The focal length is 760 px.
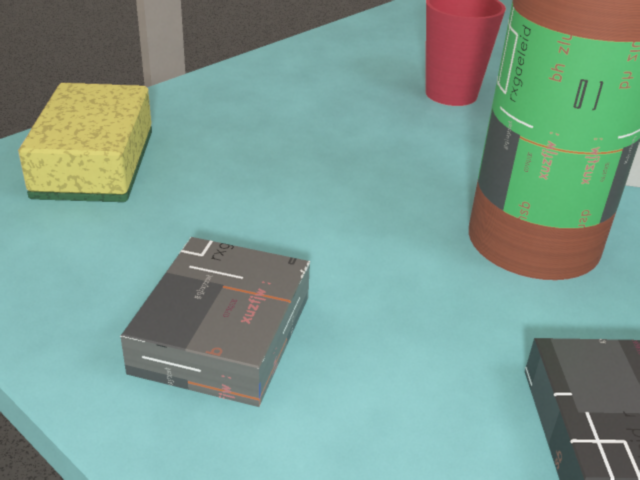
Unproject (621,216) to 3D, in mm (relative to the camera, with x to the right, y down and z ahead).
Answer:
(213, -17, 539)

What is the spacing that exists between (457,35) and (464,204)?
0.16 meters

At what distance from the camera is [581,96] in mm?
404

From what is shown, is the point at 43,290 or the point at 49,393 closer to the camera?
the point at 49,393

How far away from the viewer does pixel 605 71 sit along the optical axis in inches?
15.52

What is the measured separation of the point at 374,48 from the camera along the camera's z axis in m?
0.77

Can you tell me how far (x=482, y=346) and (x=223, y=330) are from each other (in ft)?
0.48

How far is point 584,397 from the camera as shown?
0.36 meters

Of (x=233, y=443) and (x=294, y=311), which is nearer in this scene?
(x=233, y=443)

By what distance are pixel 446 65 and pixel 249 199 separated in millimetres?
225

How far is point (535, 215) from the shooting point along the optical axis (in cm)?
45.2

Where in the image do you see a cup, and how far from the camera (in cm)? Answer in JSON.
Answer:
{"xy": [459, 47], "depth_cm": 63.1}

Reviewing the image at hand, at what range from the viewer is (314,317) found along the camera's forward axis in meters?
0.44

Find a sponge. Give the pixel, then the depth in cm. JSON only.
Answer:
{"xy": [87, 143], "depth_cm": 50.9}

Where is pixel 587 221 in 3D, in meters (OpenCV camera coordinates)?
(0.158, -0.011, 0.452)

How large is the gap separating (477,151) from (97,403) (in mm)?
359

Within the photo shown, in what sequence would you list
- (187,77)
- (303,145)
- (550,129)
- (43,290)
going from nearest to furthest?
1. (550,129)
2. (43,290)
3. (303,145)
4. (187,77)

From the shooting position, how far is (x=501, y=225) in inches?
18.52

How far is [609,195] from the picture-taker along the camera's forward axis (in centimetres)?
44.7
